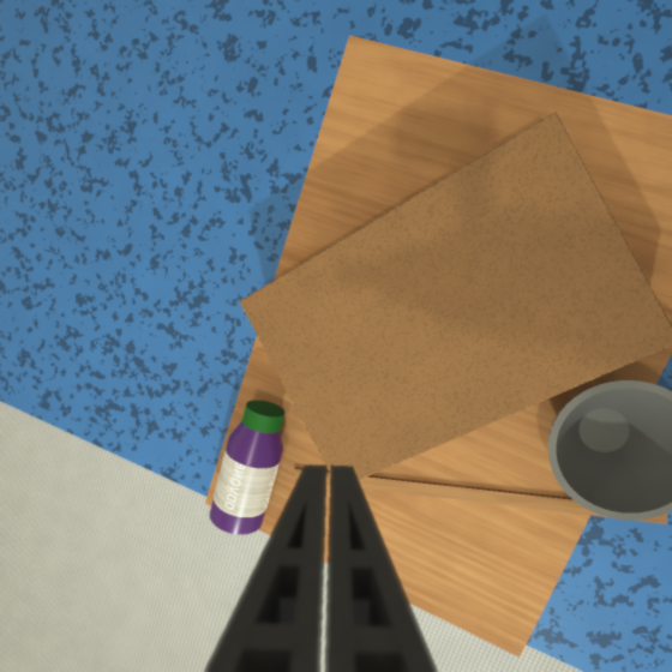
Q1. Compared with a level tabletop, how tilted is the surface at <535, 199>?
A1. 0 deg

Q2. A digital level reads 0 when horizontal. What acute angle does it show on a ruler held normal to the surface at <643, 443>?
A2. 38 deg

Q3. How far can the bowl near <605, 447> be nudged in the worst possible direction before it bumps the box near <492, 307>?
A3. 0.007 m

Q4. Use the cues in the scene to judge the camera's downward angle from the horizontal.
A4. 75 deg

